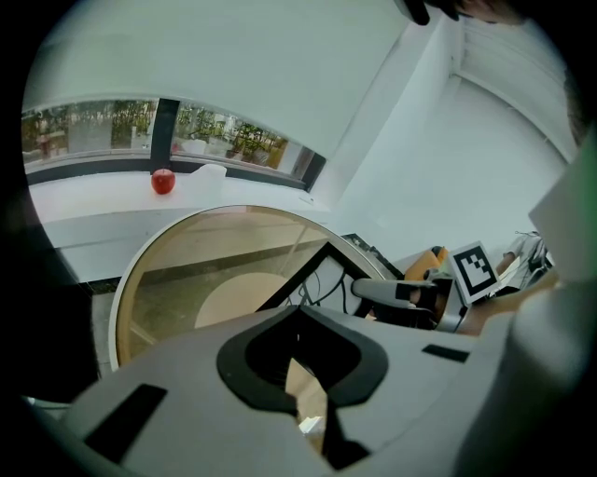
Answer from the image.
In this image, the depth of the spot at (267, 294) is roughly nineteen inches.
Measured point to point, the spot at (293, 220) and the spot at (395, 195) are sixty-two inches apart.
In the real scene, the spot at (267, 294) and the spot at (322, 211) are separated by twenty-four inches, point to point.
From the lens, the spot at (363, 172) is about thirty-three inches away.
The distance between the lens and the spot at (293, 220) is nineteen inches.
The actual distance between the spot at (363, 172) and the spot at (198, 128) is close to thirty-nine inches.
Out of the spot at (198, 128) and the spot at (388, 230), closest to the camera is the spot at (198, 128).
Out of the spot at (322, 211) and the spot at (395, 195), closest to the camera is the spot at (322, 211).
